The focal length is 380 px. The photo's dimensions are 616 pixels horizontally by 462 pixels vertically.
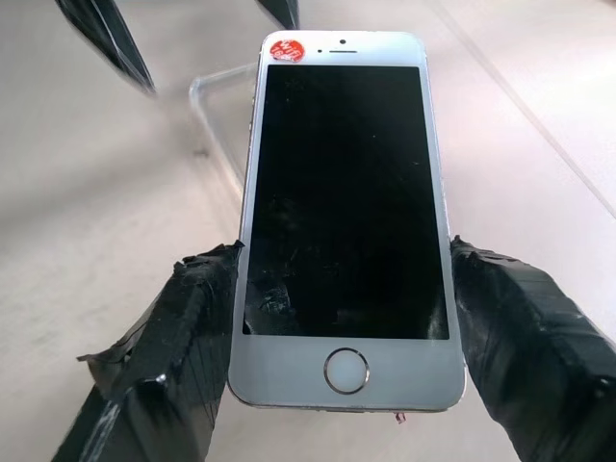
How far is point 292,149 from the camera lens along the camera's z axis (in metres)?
0.114

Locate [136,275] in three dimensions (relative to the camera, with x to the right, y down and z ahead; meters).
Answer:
(-0.073, 0.020, 0.166)

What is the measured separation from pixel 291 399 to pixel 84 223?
136 mm

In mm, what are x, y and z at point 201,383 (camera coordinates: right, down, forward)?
(-18, 27, 66)

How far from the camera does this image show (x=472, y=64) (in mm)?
248

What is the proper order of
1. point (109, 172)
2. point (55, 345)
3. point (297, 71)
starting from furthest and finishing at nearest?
1. point (109, 172)
2. point (55, 345)
3. point (297, 71)

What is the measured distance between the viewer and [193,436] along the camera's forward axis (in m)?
0.065

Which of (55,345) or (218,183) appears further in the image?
(218,183)

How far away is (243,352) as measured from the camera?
91 millimetres

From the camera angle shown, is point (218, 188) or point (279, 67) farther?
point (218, 188)

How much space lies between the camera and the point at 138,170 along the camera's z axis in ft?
0.613

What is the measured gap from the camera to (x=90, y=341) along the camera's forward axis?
0.500ft

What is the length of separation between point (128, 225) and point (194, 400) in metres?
0.131

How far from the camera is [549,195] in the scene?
8.25 inches

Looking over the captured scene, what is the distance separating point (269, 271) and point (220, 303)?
0.019 meters

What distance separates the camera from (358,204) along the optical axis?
0.107 meters

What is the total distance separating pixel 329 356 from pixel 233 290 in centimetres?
2.8

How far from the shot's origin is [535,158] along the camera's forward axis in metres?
0.220

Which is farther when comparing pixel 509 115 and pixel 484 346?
pixel 509 115

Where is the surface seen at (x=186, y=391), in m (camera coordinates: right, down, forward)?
(-0.019, 0.026, 0.061)

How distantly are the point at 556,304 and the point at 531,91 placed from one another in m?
0.232

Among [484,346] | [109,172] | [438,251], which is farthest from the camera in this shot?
[109,172]

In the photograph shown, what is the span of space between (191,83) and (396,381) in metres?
0.189
